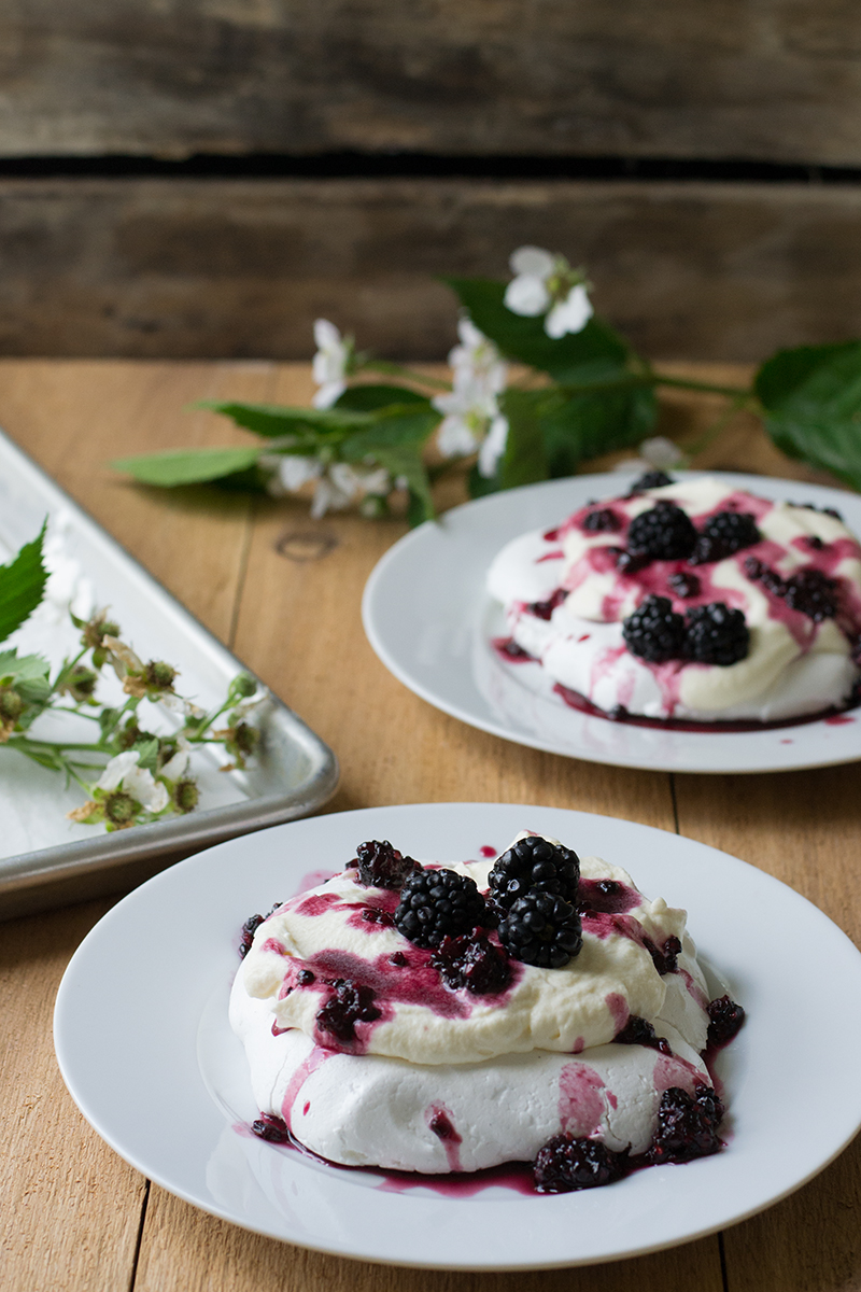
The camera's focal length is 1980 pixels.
What depth does the camera see the blackberry at (575, 1164) at? Round it. Tell me briefly.
The estimated depth of the blackberry at (575, 1164) from the camera is 46cm.

What depth does the camera see the green leaf at (536, 341) at? Round it. Tell me briefly.
The estimated depth of the green leaf at (536, 341) from the camera is 78cm.

What depth does the camera see the flower cluster at (474, 401) at? Round it. Tell me briefly.
The estimated depth of the flower cluster at (474, 401) from the camera is 75cm.

